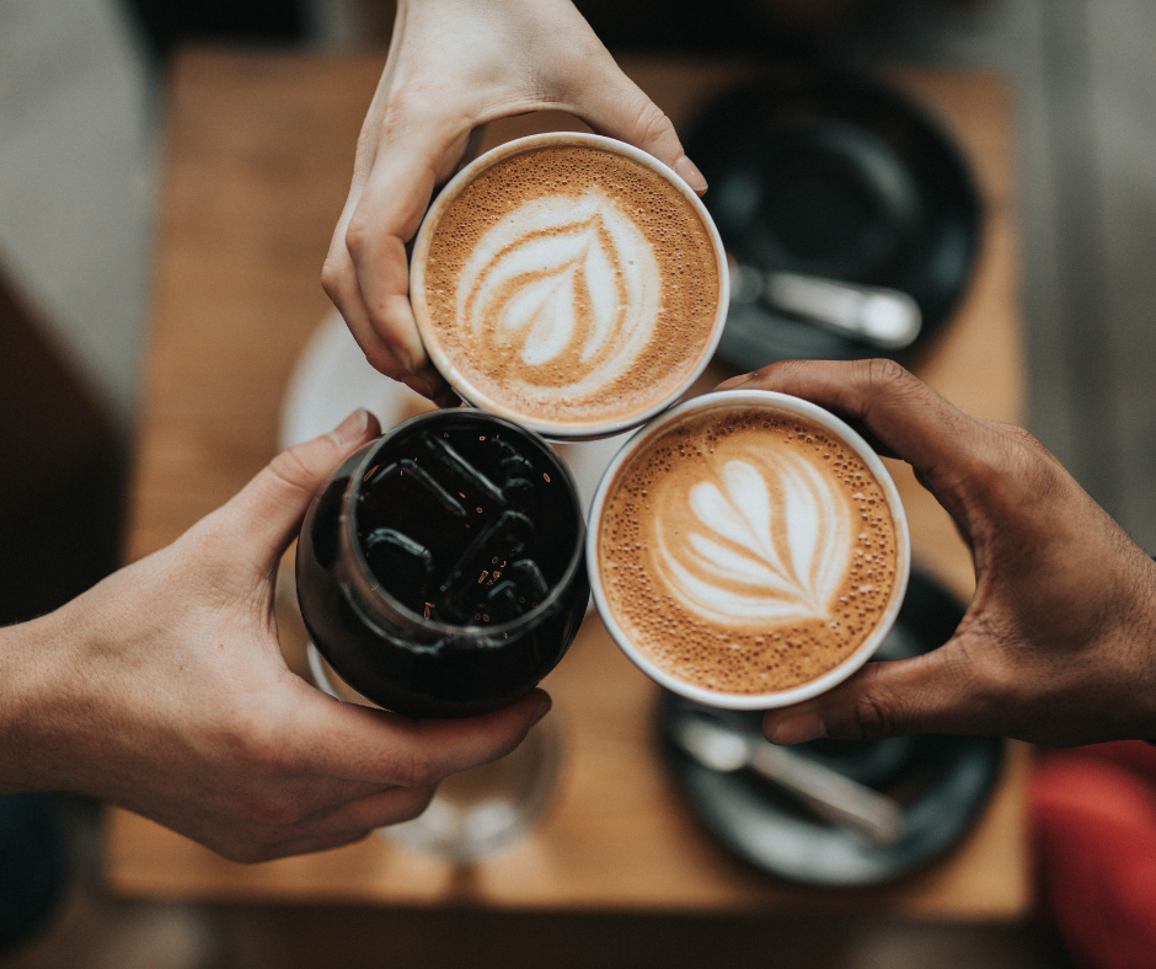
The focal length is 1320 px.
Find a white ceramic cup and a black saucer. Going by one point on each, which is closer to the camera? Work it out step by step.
White ceramic cup: at (776, 407), depth: about 41.7 cm
Black saucer: at (878, 764), depth: about 57.1 cm
Comparison: 41.7 < 57.1
Closer: white ceramic cup
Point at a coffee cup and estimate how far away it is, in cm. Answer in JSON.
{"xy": [747, 550], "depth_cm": 41.7}
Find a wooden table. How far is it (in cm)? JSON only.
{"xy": [225, 435], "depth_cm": 57.3}
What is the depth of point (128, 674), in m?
0.408
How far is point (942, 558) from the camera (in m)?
0.558
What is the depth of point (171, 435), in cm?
57.3
